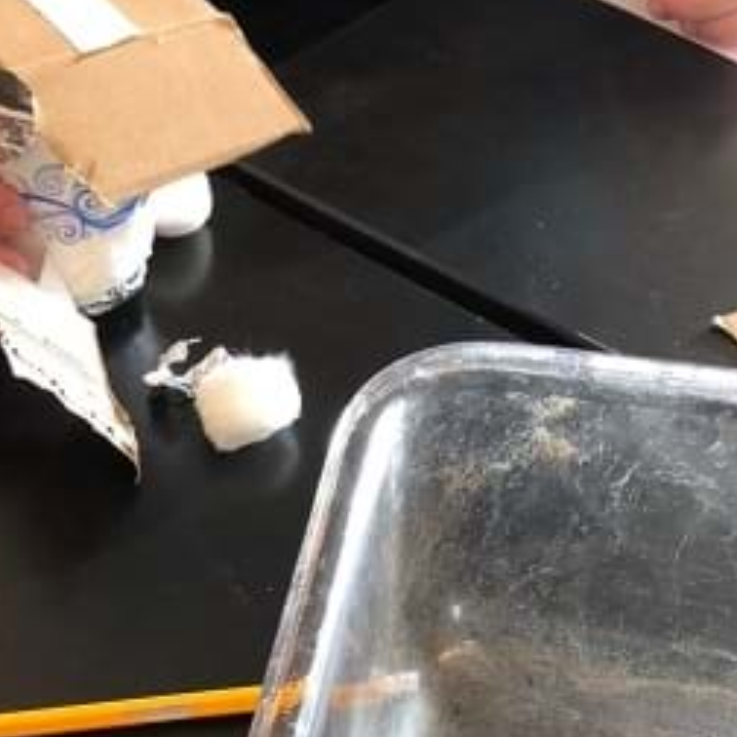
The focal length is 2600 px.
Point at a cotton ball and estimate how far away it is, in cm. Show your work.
Location: (247, 399)
Edge pixels: (203, 425), (293, 375)
Size in pixels = √((293 - 203)² + (425 - 375)²) = 103 px
Actual size ≈ 3.4 cm
Depth = focal length × actual size / size in pixels = 2600 × 3.4 / 103 = 85.8 cm
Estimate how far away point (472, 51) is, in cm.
100.6
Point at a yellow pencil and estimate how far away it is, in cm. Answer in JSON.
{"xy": [80, 720], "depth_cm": 78.4}
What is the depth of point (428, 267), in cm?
91.5
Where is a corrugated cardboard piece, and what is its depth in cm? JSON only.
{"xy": [130, 74], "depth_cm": 81.6}
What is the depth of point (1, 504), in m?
0.854
